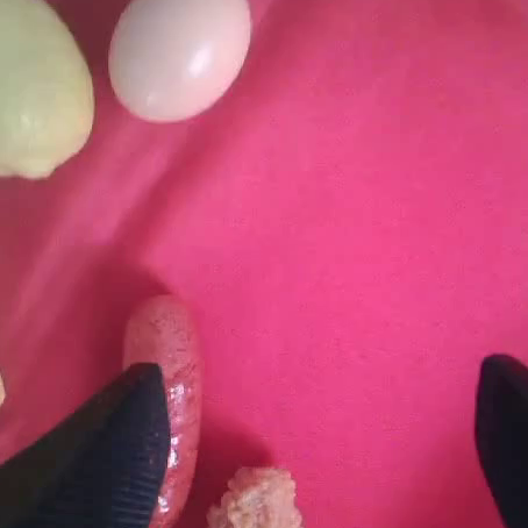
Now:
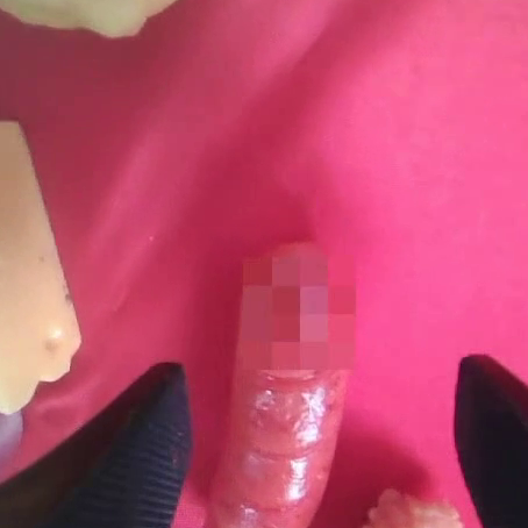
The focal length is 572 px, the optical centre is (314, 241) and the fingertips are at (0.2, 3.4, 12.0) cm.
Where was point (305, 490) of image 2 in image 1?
[178, 462]
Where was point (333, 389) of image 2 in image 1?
[190, 386]
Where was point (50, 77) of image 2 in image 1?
out of view
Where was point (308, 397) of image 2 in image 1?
[172, 391]
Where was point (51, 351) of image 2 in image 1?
out of view
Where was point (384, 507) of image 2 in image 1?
[238, 476]
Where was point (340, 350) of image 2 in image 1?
[195, 361]
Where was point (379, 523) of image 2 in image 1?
[235, 487]
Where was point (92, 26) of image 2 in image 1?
[21, 172]
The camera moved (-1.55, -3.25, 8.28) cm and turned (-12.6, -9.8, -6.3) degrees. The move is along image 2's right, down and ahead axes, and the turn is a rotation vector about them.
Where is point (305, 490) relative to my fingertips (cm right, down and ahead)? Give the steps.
Match in image 1: (178, 462)
Lens distortion: small
Corrected for the turn = (178, 462) rotated by (12.6, 9.8, 6.3) degrees = (268, 313)
Parallax in y = 313 - 490 = -177 px
Pixels from centre = 313 - 241 = 72 px
Depth = (focal length * move down - pixels from centre * move ahead) / parallax = (572 * (-3.25) - 72 * 8.28) / (-177) = (-1859 - 596.16) / (-177) = -2455.16 / (-177) = 13.9 cm
Right of the camera = (x - centre x) * depth / focal length = (305 - 314) * 13.9 / 572 = -0.2 cm
Down from the camera = (y - centre y) * depth / focal length = (490 - 241) * 13.9 / 572 = 6.1 cm
From the fingertips = (right, down, depth) - fingertips = (-0.2, 6.1, 13.9) - (0.2, 3.4, 12.0) = (-0.4, 2.7, 1.9) cm
Between the fingers? no
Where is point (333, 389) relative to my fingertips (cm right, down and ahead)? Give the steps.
Match in image 1: (190, 386)
Lens distortion: small
Corrected for the turn = (190, 386) rotated by (12.6, 9.8, 6.3) degrees = (284, 247)
Parallax in y = 247 - 389 = -142 px
Pixels from centre = 247 - 241 = 6 px
Depth = (focal length * move down - pixels from centre * move ahead) / parallax = (572 * (-3.25) - 6 * 8.28) / (-142) = (-1859 - 49.68) / (-142) = -1908.68 / (-142) = 13.4 cm
Right of the camera = (x - centre x) * depth / focal length = (333 - 314) * 13.4 / 572 = 0.4 cm
Down from the camera = (y - centre y) * depth / focal length = (389 - 241) * 13.4 / 572 = 3.5 cm
From the fingertips = (right, down, depth) - fingertips = (0.4, 3.5, 13.4) - (0.2, 3.4, 12.0) = (0.2, 0.1, 1.4) cm
Between the fingers? maybe
